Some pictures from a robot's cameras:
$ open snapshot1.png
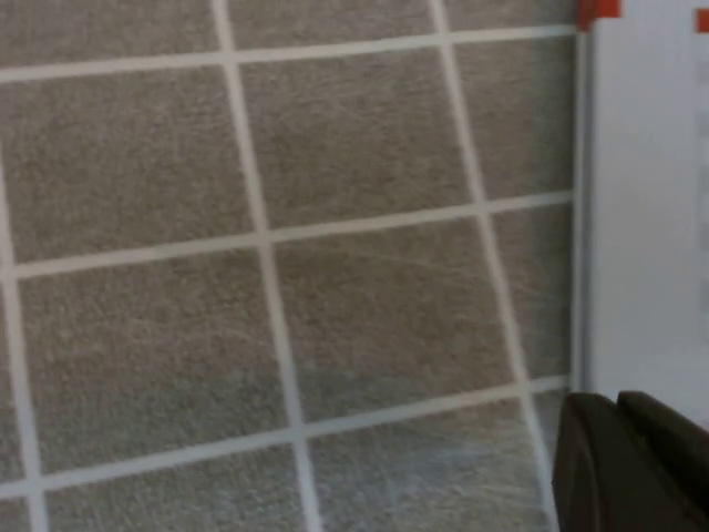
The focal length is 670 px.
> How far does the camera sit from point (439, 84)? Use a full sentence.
Point (439, 84) lies at roughly 18.5 cm from the camera.
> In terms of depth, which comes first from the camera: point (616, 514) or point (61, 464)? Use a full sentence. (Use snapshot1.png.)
Between point (616, 514) and point (61, 464), the one closer to the camera is point (616, 514).
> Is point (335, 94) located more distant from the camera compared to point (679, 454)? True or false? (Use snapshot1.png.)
true
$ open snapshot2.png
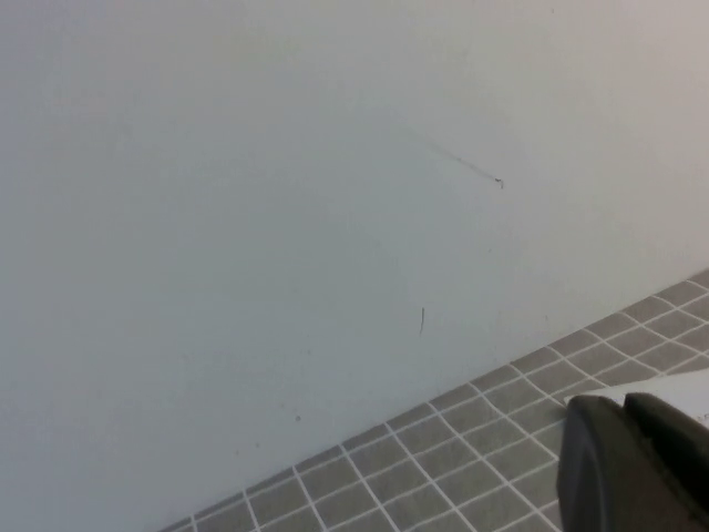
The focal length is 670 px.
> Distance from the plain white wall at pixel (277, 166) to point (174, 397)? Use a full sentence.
The 3D distance between point (174, 397) and the plain white wall at pixel (277, 166) comes to 21.9 cm.
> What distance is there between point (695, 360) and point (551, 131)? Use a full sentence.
The distance separating point (695, 360) and point (551, 131) is roughly 27.0 cm.
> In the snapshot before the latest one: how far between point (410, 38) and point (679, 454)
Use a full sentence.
The direct distance between point (410, 38) and point (679, 454) works out to 13.4 cm.
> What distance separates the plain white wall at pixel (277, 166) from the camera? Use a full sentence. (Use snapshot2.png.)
The range from the camera to the plain white wall at pixel (277, 166) is 53.5 cm.
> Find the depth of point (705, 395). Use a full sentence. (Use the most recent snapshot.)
Along the camera's viewing axis, point (705, 395) is 61.5 cm out.
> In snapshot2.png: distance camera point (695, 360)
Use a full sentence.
As far as I can tell, point (695, 360) is 66.8 cm from the camera.
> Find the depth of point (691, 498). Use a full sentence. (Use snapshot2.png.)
The distance between the camera and point (691, 498) comes out to 8.0 cm.
